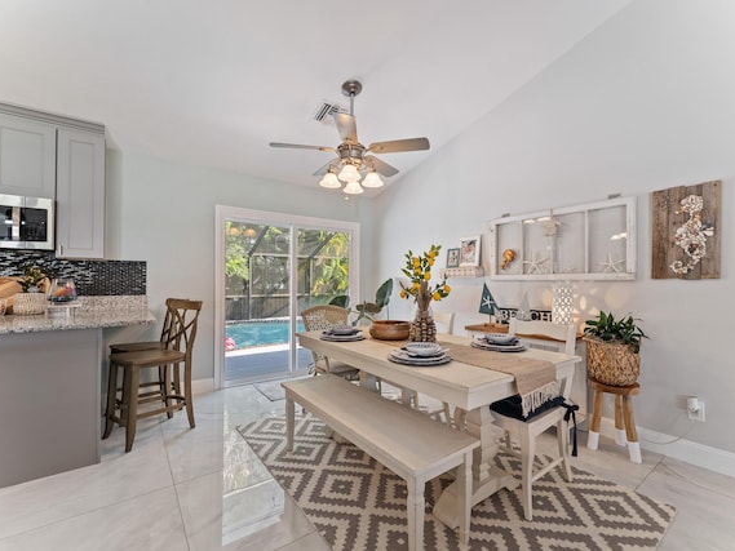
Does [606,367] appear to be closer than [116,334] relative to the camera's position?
Yes

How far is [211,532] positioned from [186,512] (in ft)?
0.79

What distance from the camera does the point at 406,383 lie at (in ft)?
5.62

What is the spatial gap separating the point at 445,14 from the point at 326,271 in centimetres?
317

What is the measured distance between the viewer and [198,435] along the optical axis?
2744 millimetres

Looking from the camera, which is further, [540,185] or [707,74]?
[540,185]

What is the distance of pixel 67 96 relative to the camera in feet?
8.54

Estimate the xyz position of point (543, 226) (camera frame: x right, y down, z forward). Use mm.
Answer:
(1632, -455, 3057)

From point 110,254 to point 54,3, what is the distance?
198 cm

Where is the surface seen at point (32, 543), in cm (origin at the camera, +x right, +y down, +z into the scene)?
(-157, 127, 163)

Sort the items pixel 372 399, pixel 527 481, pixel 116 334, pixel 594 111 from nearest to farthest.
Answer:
pixel 527 481, pixel 372 399, pixel 594 111, pixel 116 334

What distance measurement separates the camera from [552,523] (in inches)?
66.6

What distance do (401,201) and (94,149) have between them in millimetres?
3271

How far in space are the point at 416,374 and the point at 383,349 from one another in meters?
0.50

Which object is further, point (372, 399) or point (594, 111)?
point (594, 111)

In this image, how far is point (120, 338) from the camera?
10.8ft

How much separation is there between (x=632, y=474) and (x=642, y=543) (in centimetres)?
72

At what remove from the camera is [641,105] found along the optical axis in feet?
8.06

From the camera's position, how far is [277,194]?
425cm

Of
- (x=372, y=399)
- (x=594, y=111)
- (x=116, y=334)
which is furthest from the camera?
(x=116, y=334)

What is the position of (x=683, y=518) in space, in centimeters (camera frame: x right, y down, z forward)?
(167, 128, 171)

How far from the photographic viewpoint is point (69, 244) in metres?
2.82

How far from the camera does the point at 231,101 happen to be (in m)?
2.88
